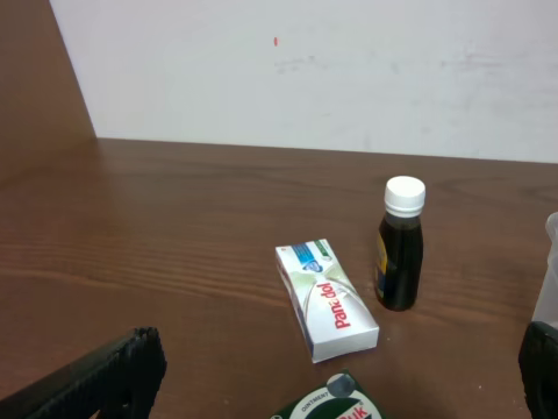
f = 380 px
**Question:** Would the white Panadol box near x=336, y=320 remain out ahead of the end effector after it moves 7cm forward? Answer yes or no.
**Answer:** Yes

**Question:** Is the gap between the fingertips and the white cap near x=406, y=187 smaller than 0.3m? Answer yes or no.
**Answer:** Yes

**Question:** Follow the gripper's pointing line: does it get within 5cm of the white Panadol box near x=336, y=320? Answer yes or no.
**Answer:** No

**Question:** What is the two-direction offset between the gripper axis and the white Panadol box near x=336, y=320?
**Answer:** 0.3cm to the right, 12.2cm down

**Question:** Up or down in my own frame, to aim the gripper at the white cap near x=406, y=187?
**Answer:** Down

